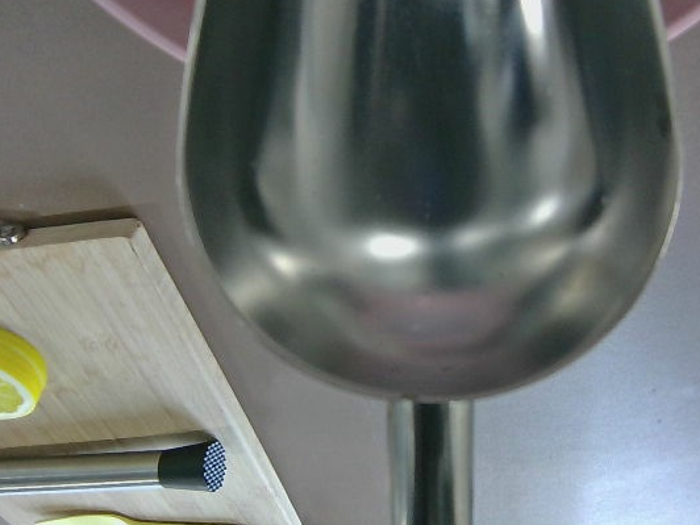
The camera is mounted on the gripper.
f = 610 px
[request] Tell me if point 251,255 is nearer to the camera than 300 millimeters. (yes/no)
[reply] yes
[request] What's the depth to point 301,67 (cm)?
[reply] Maybe 12.3 centimeters.
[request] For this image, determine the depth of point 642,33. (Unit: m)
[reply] Close to 0.123 meters.
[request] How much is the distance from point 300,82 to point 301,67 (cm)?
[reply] My estimate is 0.3 centimeters.
